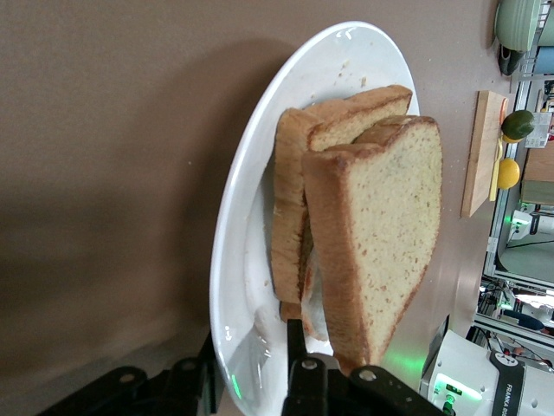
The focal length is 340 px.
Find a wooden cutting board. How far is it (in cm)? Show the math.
Pixel: (483, 152)
Edge pixels: (475, 210), (493, 93)
Size in pixels = sqrt((493 - 475)**2 + (210 - 93)**2) = 118 px
Real size ~ 23.4 cm
Depth = focal length * real size / size in pixels = 340 * 23.4 / 118 = 67.4 cm
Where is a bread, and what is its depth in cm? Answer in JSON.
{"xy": [374, 188], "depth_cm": 14.8}
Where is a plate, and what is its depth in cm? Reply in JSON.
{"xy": [351, 58], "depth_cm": 16.7}
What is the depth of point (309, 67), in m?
0.140
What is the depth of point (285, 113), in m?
0.136
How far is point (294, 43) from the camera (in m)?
0.174
